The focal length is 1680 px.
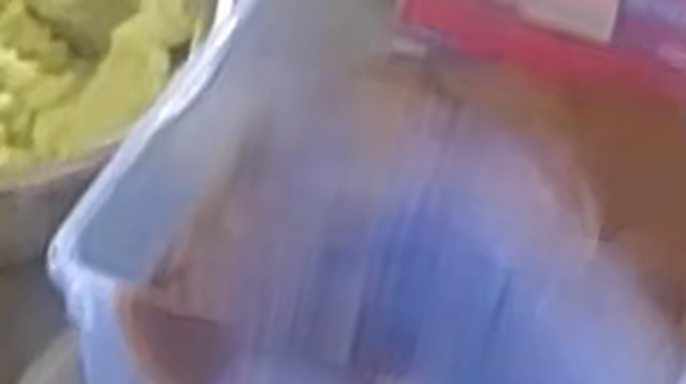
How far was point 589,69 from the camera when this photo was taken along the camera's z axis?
971mm

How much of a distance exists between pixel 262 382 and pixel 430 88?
65.4cm

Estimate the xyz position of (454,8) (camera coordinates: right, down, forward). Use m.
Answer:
(0.067, -0.111, 1.017)

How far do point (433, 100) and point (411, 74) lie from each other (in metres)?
0.04

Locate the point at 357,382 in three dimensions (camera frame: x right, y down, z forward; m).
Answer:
(0.003, 0.037, 0.329)

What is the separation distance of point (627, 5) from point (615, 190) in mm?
107

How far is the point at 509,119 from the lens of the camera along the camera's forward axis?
3.127ft

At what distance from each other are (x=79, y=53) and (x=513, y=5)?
268 mm

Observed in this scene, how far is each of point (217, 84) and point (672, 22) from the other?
0.27m

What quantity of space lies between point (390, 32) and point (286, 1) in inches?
4.84

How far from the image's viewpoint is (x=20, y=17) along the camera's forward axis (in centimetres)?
101.0

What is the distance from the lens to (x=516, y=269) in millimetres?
322

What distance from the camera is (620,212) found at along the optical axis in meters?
0.95

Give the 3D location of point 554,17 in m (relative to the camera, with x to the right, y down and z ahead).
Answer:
(0.124, -0.102, 0.995)

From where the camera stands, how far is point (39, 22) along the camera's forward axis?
1.02 meters

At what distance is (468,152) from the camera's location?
0.91 meters

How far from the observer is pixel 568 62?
0.99 meters

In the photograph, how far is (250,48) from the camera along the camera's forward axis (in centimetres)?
90.3
